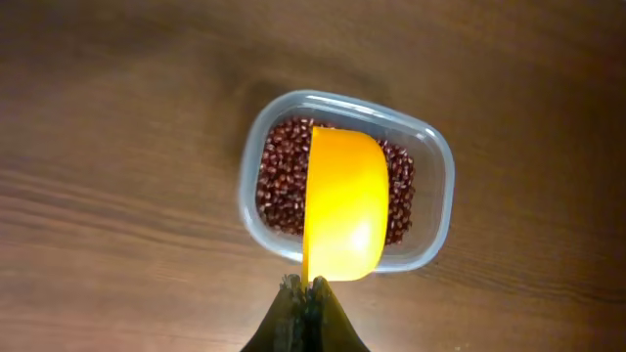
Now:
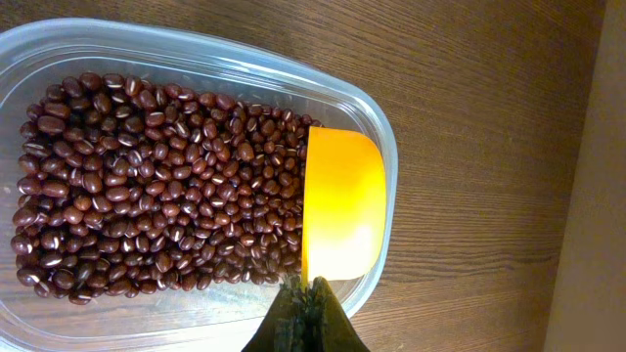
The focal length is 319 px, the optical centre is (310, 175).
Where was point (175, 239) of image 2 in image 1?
hidden
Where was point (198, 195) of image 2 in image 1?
hidden
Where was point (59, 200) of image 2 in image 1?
[272, 175]
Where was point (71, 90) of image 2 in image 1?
[287, 122]
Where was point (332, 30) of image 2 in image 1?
[411, 96]
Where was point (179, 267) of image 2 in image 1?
hidden
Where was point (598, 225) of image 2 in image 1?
out of view
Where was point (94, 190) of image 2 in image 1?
[288, 170]
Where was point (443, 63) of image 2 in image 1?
[495, 118]
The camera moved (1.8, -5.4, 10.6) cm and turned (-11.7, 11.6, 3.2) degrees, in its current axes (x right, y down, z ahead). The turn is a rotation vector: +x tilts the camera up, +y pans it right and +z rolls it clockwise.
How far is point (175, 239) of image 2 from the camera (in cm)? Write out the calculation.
In image 1: hidden, so can't triangulate
Estimated depth ~ 14.1 cm
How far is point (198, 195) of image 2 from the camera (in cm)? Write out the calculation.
In image 1: hidden, so can't triangulate
Estimated depth ~ 14.3 cm
